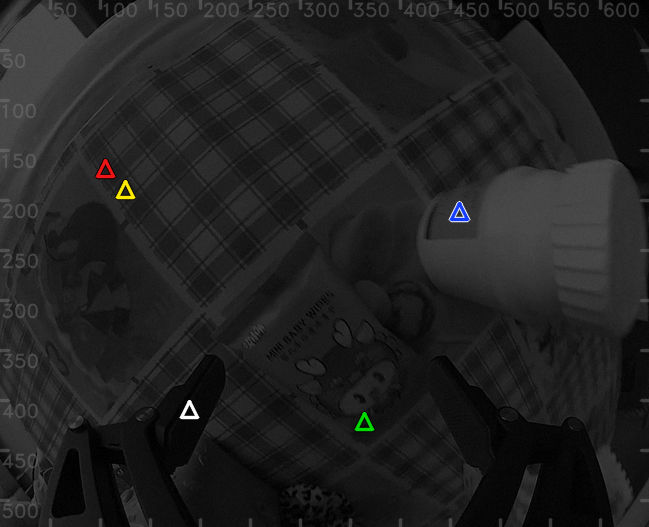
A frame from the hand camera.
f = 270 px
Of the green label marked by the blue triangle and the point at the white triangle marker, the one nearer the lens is the point at the white triangle marker.
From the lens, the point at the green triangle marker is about 10.6 centimetres away.
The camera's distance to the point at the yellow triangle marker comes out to 10.5 centimetres.
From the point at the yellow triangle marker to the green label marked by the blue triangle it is 15.3 centimetres.
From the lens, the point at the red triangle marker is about 10.1 centimetres away.
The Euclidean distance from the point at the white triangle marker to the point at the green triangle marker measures 7.6 centimetres.
